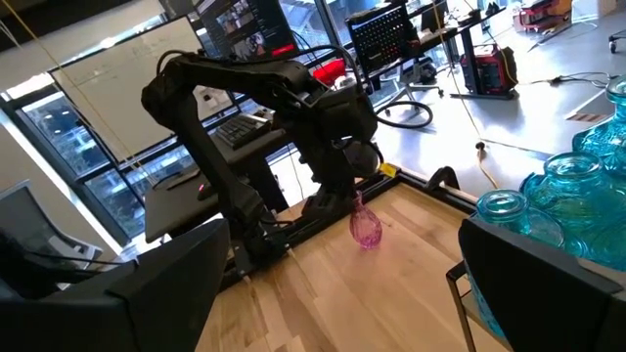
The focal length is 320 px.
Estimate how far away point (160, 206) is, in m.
1.14
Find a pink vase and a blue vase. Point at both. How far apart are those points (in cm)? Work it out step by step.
Pink vase: pixel (366, 228), depth ≈ 57.9 cm
Blue vase: pixel (505, 210), depth ≈ 19.9 cm
Gap in the image plane ≈ 8.1 cm
Depth gap = 57.9 - 19.9 = 38.0 cm
Straight-line distance = sqrt(gap in the image plane^2 + depth gap^2) = sqrt(8.1^2 + 38.0^2) = 38.9 cm
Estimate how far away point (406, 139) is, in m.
3.04
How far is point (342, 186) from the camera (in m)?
0.51
